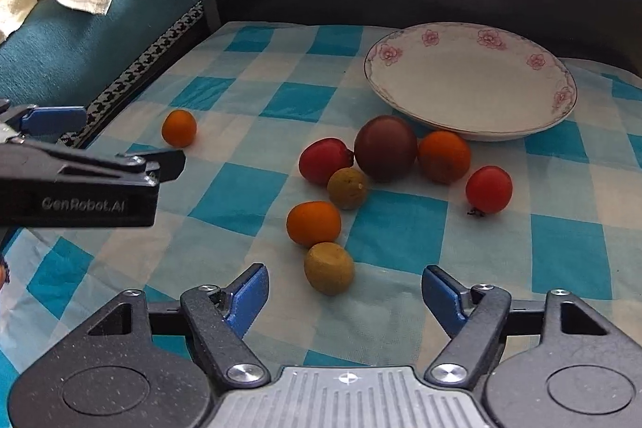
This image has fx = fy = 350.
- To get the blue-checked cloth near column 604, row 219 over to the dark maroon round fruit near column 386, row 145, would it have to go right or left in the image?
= left
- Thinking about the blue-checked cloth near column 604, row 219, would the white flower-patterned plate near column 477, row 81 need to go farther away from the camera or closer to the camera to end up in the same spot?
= closer
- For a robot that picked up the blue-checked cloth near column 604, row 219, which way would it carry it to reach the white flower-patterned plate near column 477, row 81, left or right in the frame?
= left
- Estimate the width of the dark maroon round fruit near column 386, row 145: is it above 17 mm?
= Yes.
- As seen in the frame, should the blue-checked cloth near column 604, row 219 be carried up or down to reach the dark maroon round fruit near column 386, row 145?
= up
